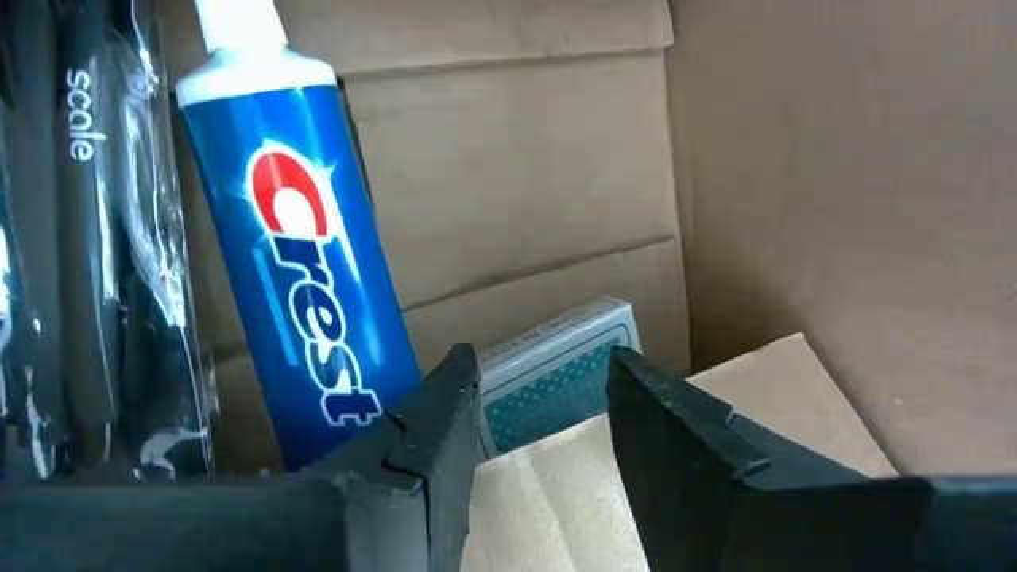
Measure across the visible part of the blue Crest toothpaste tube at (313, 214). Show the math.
Physical size ≈ 3.5 cm
Edge pixels: (219, 241), (369, 198)
Size in pixels = √((369 − 219)² + (241 − 198)²) = 156 px
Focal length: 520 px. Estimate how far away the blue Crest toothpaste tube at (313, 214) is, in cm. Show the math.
Depth = focal length × physical size ÷ size in pixels = 520 × 3.5 ÷ 156 = 11.7 cm
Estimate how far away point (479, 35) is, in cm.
16.8
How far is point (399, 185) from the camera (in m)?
0.163
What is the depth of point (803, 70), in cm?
15.0
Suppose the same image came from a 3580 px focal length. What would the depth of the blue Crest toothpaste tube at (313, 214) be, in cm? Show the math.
Depth = focal length × physical size ÷ size in pixels = 3580 × 3.5 ÷ 156 = 80.3 cm
